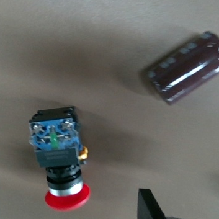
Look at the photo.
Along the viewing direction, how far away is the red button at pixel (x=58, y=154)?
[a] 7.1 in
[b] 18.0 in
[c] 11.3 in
a
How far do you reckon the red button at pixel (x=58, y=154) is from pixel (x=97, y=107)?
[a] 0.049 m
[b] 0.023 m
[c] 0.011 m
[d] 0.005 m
a
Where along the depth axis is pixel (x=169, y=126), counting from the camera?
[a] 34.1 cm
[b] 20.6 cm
b
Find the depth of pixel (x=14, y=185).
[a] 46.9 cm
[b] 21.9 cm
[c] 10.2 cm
b
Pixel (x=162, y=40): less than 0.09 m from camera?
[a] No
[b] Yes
a
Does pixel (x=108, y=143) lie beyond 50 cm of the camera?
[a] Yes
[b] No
b
